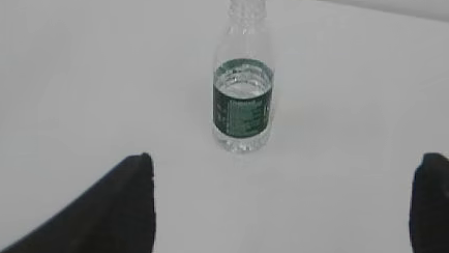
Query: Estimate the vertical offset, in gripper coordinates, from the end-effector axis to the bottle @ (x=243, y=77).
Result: 12.7 cm down
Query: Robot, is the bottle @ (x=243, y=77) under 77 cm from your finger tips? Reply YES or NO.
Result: YES
